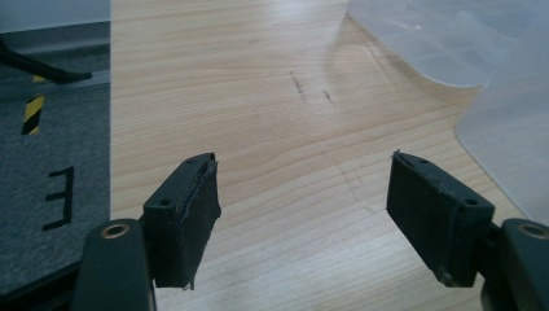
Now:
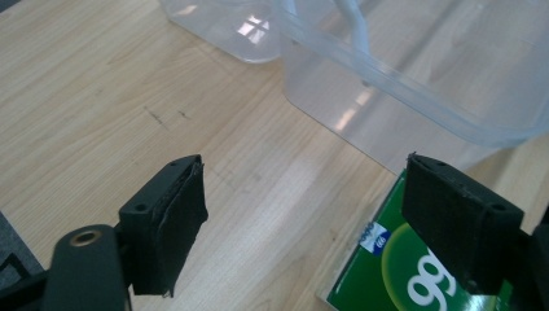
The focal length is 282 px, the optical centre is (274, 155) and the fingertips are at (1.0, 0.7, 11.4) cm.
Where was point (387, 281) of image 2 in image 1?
out of view
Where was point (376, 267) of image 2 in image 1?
out of view
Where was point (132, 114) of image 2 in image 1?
[275, 72]
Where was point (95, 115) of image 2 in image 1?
[239, 57]
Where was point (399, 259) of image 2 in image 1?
out of view
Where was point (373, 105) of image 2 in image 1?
out of view
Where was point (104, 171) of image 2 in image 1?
[220, 106]
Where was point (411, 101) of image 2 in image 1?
out of view
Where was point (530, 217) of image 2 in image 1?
out of view
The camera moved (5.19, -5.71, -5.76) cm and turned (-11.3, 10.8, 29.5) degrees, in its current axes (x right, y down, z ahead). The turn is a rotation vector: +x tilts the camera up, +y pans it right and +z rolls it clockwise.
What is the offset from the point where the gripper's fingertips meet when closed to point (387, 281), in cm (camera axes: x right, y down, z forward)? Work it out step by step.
In image 1: out of view, so can't triangulate
Depth by eye ≈ 13.9 cm
Right of the camera = (x - centre x) * depth / focal length = (387 - 274) * 13.9 / 282 = 5.6 cm
Down from the camera = (y - centre y) * depth / focal length = (281 - 155) * 13.9 / 282 = 6.2 cm
From the fingertips = (right, down, depth) - fingertips = (5.6, 6.2, 13.9) - (1.0, 0.7, 11.4) = (4.6, 5.5, 2.5) cm
Between the fingers? no
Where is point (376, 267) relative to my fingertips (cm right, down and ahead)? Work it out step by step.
In image 1: out of view, so can't triangulate
Depth by eye ≈ 14.2 cm
Right of the camera = (x - centre x) * depth / focal length = (376 - 274) * 14.2 / 282 = 5.1 cm
Down from the camera = (y - centre y) * depth / focal length = (267 - 155) * 14.2 / 282 = 5.6 cm
From the fingertips = (right, down, depth) - fingertips = (5.1, 5.6, 14.2) - (1.0, 0.7, 11.4) = (4.1, 4.9, 2.8) cm
Between the fingers? no
